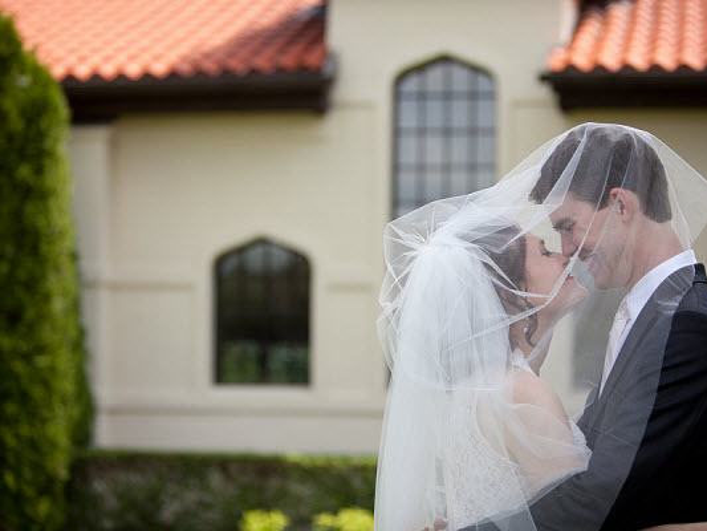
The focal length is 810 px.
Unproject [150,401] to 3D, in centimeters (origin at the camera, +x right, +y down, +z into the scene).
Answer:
(-223, 149, 886)

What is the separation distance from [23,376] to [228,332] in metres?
2.38

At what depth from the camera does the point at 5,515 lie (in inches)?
282

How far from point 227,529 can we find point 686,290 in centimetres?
627

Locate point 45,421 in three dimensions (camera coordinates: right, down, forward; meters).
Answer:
(-2.79, 1.41, 7.32)

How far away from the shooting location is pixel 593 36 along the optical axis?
8.60m

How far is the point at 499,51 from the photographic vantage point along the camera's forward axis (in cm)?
850

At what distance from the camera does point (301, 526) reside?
7.54 meters

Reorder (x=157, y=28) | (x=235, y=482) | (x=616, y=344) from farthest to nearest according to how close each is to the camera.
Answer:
(x=157, y=28), (x=235, y=482), (x=616, y=344)

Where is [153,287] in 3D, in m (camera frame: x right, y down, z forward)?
(-2.22, 0.24, 8.94)

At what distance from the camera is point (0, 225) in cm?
723

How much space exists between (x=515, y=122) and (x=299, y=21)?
297 cm

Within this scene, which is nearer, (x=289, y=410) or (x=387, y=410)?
(x=387, y=410)

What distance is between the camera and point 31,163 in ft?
24.1

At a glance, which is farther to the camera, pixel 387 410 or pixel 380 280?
pixel 380 280

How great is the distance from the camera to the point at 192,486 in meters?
7.76

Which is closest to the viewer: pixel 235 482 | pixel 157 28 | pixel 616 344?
pixel 616 344

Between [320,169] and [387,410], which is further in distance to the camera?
[320,169]

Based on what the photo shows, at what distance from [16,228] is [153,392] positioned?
8.17 feet

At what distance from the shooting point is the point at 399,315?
2906mm

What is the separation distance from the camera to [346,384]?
8.64 meters

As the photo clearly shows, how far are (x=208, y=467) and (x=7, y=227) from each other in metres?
2.90

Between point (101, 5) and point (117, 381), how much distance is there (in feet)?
15.7
